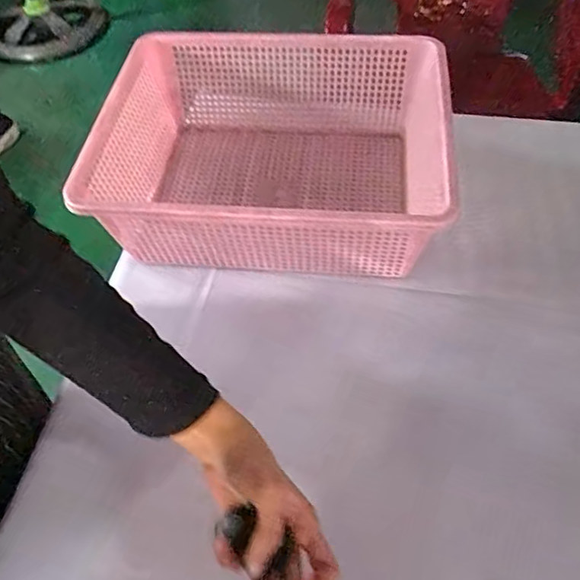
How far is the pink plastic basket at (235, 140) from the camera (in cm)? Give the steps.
Opposite edges: (62, 187), (457, 195)
Physical size ≈ 45.9 cm
Size in pixels = √((457 − 62)² + (195 − 187)²) = 395 px
Focal length ≈ 540 px
Depth = focal length × physical size / size in pixels = 540 × 45.9 / 395 = 62.7 cm
